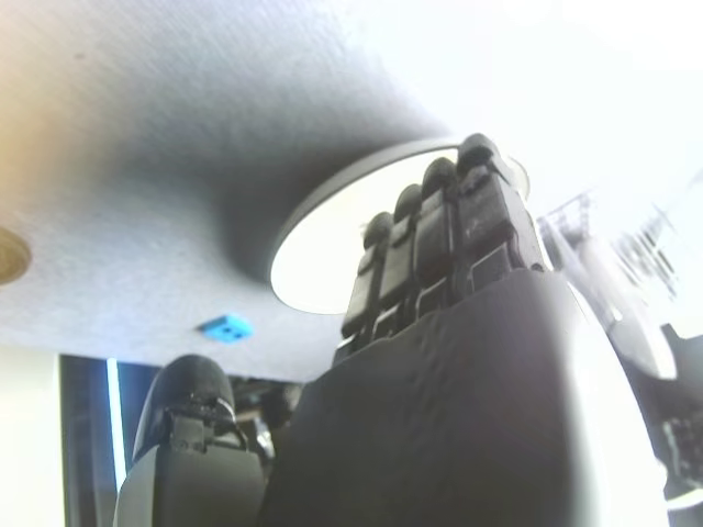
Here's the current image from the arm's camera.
Prompt: Would you say point x=40, y=247 or point x=231, y=276 is farther from the camera? Return JSON.
Response: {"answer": "point x=231, y=276"}

Prompt: Which is at a greater distance from the camera, point x=438, y=113 or point x=337, y=59? Return JSON.
Response: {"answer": "point x=438, y=113"}

Prompt: Checking: how far is point x=11, y=407 from my camera right now? Use cm. Return JSON.
Response: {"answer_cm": 40.5}

Prompt: Is the separation between point x=51, y=213 and the camera under 8 centimetres? Return JSON.
Response: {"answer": false}

Prompt: please estimate depth for point x=177, y=160
Use cm. Return JSON.
Response: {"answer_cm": 16.1}

